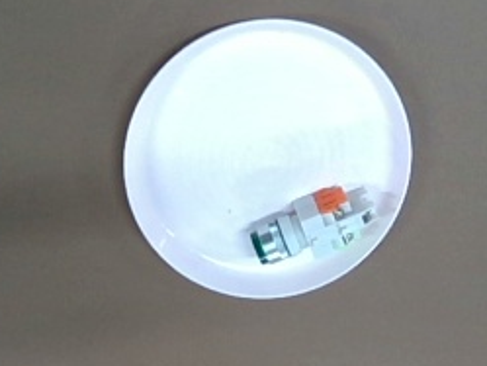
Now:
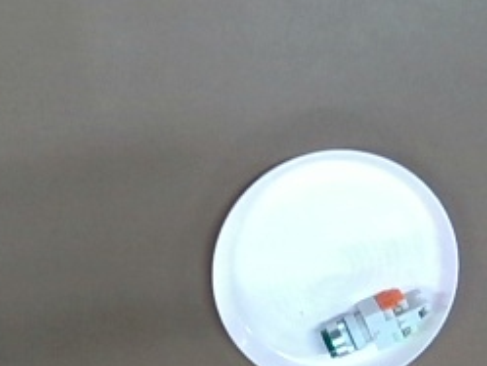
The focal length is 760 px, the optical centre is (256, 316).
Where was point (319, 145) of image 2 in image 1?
[257, 11]
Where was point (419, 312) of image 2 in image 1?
[363, 216]
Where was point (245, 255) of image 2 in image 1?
[165, 139]
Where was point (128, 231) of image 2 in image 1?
[21, 109]
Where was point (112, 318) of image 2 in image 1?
[6, 211]
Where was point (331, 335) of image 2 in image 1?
[262, 239]
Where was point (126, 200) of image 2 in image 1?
[16, 70]
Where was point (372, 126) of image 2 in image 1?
out of view
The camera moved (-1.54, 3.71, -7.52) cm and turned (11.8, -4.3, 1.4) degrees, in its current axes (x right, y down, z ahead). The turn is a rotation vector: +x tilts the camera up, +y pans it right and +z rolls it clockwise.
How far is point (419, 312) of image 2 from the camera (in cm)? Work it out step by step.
Match in image 1: (363, 216)
Lens distortion: small
With the camera's turn undone = (363, 216) rotated by (-11.8, 4.3, -1.4) degrees = (421, 370)
Parallax in y = 370 - 312 = 58 px
Pixels from centre = 370 - 316 = 54 px
Depth = (focal length * move down - pixels from centre * move ahead) / parallax = (760 * 3.71 - 54 * (-7.52)) / 58 = (2819.6 - (-406.08)) / 58 = 3225.68 / 58 = 55.6 cm
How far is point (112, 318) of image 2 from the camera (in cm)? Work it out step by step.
Match in image 1: (6, 211)
Lens distortion: small
With the camera's turn undone = (6, 211) rotated by (-11.8, 4.3, -1.4) degrees = (69, 374)
Parallax in y = 374 - 318 = 56 px
Pixels from centre = 374 - 316 = 58 px
Depth = (focal length * move down - pixels from centre * move ahead) / parallax = (760 * 3.71 - 58 * (-7.52)) / 56 = (2819.6 - (-436.16)) / 56 = 3255.76 / 56 = 58.1 cm
